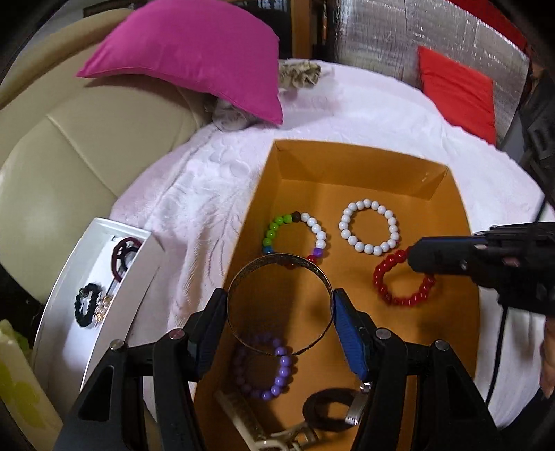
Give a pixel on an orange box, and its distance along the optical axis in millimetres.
347,153, 202 millimeters
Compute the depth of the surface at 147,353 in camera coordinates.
64 millimeters
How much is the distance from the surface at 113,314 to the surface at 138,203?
171 millimeters
